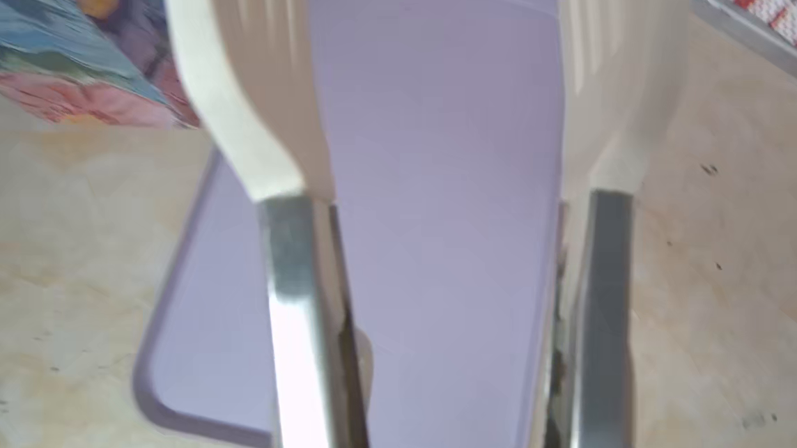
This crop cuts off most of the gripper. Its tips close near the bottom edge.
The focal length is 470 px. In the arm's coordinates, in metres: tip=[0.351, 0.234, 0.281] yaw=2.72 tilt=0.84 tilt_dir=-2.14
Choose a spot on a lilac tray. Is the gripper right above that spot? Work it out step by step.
Lilac tray: at (437, 45)
Spot straight below the gripper: (391, 369)
Gap right in the image ≈ 0.030 m
Gap up in the image ≈ 0.243 m
Image right, in the arm's axes = (cos(yaw), sin(yaw)) = (cos(2.72), sin(2.72)) = (-0.912, 0.409)
Image up, in the arm's axes = (-sin(yaw), cos(yaw)) = (-0.409, -0.912)
Move = gap right × image right + gap up × image up = 0.030 × (-0.912, 0.409) + 0.243 × (-0.409, -0.912) = (-0.127, -0.209) m
New position = tip + move = (0.351, 0.234) + (-0.127, -0.209) = (0.224, 0.025) m
Distance to move = √((-0.127)² + (-0.209)²) = 0.245 m
Lined up (within 0.02 m)? 0.245 ≥ 0.02, so no
